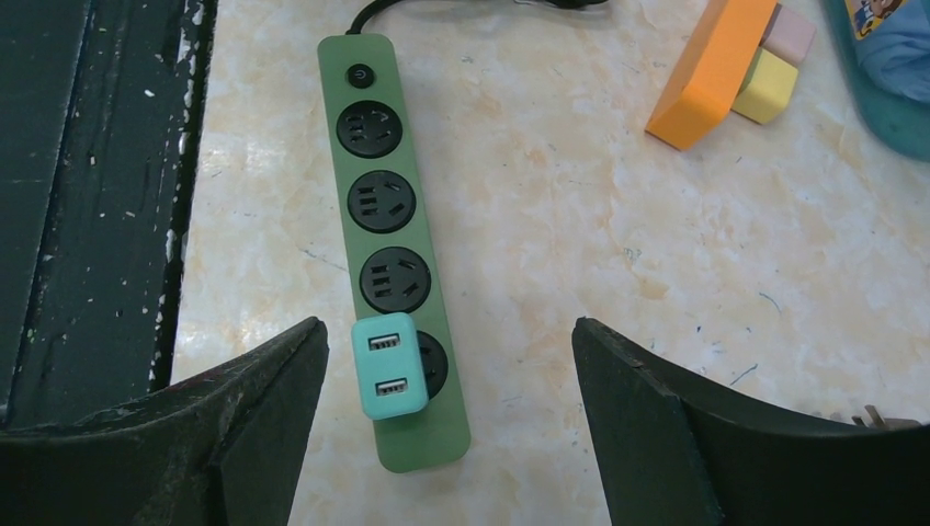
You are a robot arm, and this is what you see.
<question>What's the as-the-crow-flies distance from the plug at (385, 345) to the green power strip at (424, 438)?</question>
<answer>2.5 inches</answer>
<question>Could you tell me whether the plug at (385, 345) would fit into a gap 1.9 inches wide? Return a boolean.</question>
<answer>true</answer>
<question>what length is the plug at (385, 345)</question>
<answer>1.5 inches</answer>
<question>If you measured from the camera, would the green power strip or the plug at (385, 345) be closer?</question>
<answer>the plug</answer>
